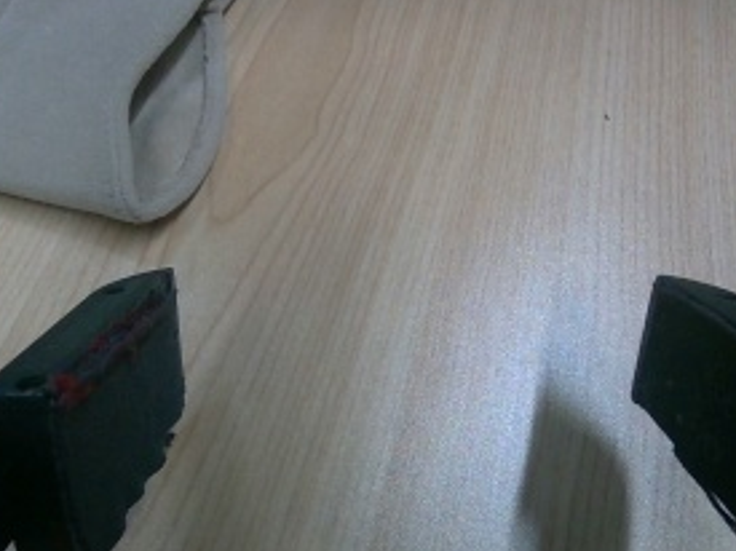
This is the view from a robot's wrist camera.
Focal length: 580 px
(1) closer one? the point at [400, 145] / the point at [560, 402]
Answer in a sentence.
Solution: It's the point at [560, 402].
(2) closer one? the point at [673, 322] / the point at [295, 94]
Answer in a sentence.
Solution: It's the point at [673, 322].
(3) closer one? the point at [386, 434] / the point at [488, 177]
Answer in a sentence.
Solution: It's the point at [386, 434].
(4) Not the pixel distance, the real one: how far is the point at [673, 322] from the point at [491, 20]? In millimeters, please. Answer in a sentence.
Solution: I'd say 114 mm.
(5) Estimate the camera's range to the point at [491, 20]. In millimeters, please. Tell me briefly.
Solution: Roughly 167 mm.
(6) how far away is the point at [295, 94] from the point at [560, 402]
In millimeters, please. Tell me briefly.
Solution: Approximately 96 mm.
